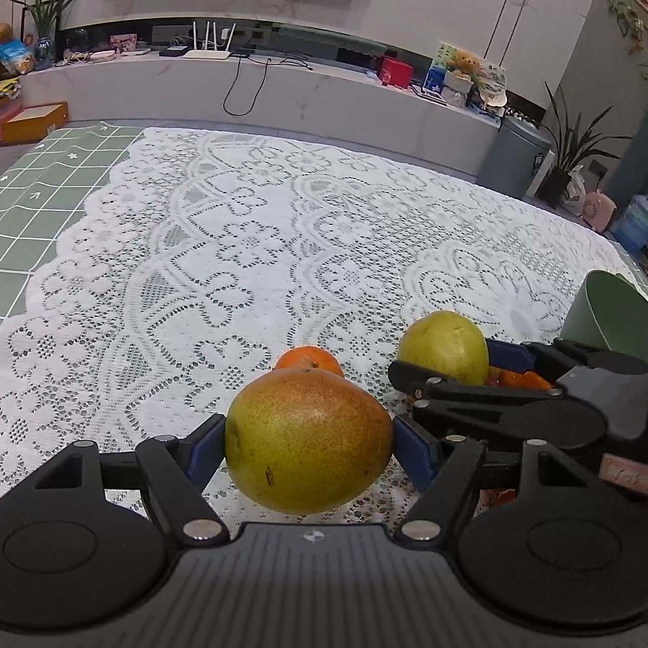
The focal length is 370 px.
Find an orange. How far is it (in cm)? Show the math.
Location: (301, 356)
Endpoints: (281, 356), (338, 362)
Apparent size = √((338 - 281)² + (362 - 356)²) = 57 px
Actual size ≈ 3.3 cm
Distance from the camera = focal length · actual size / apparent size = 370 · 3.3 / 57 = 21.4 cm
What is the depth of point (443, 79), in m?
1.44
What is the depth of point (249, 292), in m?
0.28
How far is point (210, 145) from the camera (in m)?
0.44
